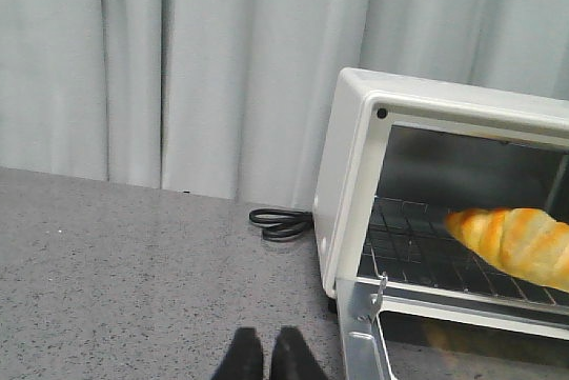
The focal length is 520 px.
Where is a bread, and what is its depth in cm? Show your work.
Location: (534, 248)
Opposite edges: (519, 276), (542, 211)
Apparent size = sqrt((542 - 519)^2 + (276 - 211)^2) = 69 px
Real size ≈ 5.9 cm
Distance = focal length * real size / apparent size = 520 * 5.9 / 69 = 44.5 cm
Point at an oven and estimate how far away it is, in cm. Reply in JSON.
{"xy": [469, 355], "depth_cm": 44.4}
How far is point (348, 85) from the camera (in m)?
0.48
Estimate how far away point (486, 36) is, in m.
0.67
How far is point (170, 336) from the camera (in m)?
0.41
